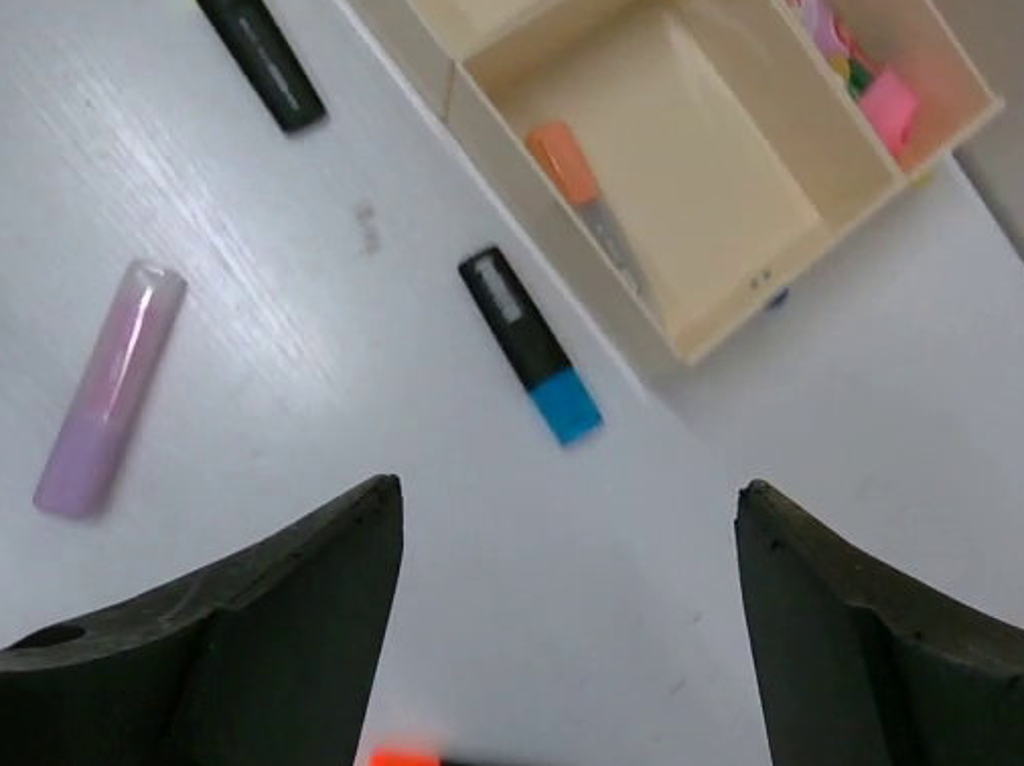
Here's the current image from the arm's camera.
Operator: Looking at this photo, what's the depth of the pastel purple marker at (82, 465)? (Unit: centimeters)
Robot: about 35.0 cm
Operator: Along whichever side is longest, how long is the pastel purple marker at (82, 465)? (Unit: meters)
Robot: about 0.117 m
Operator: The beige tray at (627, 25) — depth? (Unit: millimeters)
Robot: about 427 mm
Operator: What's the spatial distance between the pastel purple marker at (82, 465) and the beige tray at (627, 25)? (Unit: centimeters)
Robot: about 34.5 cm
